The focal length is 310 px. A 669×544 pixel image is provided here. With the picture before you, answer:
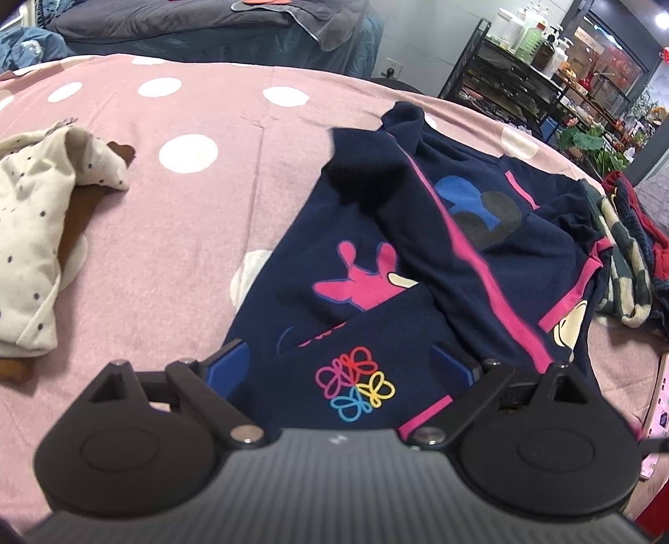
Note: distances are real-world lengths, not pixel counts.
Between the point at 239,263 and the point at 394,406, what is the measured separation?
0.161 m

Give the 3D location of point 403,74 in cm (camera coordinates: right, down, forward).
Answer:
(31.1, -91.2, 125.4)

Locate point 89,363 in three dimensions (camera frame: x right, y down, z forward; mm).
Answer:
(-175, 68, 161)

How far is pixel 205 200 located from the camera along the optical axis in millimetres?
271

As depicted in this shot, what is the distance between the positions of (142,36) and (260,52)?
481 mm

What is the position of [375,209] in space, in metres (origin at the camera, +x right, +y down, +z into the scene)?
(0.037, -0.056, 0.297)

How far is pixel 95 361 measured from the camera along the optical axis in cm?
16.4

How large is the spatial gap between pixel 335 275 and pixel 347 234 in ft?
0.146

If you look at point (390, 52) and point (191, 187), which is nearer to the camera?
point (191, 187)

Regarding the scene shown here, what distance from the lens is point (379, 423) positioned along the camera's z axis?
0.186m

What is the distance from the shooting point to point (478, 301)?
24.3 cm

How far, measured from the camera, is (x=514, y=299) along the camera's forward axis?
0.265 meters

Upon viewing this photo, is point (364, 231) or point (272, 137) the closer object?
point (364, 231)

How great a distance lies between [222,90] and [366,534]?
49.8 cm

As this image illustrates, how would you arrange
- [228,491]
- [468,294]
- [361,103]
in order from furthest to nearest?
[361,103] > [468,294] > [228,491]

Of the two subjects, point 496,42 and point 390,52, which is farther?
point 390,52

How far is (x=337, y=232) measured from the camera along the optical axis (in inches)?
10.76

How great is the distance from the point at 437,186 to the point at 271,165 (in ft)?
0.618

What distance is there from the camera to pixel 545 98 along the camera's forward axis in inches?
30.40

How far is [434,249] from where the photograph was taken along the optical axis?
266mm

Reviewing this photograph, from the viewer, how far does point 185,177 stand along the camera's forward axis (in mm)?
280

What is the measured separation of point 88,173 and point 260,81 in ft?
1.089

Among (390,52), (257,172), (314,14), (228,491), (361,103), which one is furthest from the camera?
(390,52)
